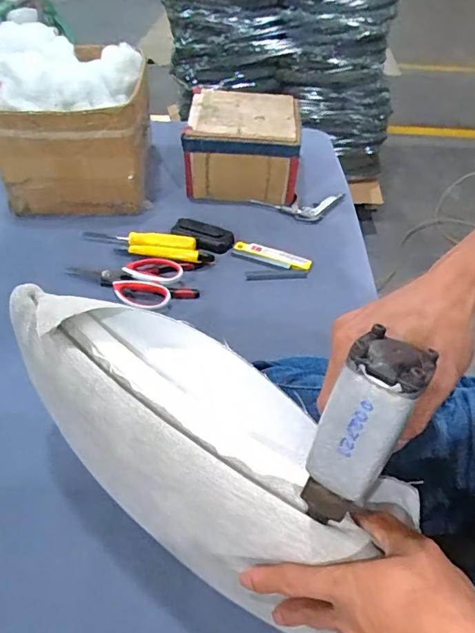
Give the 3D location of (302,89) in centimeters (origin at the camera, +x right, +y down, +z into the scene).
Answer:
(27.3, -95.7, 208.8)

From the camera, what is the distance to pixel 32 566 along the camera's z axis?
47.8 centimetres

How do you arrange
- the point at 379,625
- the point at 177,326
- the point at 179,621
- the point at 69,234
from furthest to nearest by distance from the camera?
1. the point at 69,234
2. the point at 179,621
3. the point at 177,326
4. the point at 379,625

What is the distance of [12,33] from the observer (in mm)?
847

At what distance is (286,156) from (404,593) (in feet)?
2.554

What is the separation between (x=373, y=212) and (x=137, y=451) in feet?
6.989

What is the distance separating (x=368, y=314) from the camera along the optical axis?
31.4cm

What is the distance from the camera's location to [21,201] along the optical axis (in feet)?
2.914

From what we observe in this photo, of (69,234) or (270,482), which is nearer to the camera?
(270,482)

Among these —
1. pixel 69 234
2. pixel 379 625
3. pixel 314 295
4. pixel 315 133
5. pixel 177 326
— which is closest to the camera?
pixel 379 625

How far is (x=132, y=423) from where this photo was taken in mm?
364

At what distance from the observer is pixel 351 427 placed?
262 millimetres

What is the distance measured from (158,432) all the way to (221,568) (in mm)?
143

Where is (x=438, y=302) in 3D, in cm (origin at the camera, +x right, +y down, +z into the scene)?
(12.3, -0.9, 29.9)

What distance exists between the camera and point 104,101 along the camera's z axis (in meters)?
0.869

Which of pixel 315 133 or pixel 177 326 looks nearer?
pixel 177 326

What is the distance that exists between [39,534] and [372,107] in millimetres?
2138

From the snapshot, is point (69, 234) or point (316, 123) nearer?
point (69, 234)

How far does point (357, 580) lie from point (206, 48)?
2.151 meters

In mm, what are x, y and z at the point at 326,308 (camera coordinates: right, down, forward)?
(137, -11, 753)

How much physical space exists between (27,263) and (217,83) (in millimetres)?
1616

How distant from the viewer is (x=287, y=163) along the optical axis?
90.5 centimetres

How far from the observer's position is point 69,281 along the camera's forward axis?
79.7cm
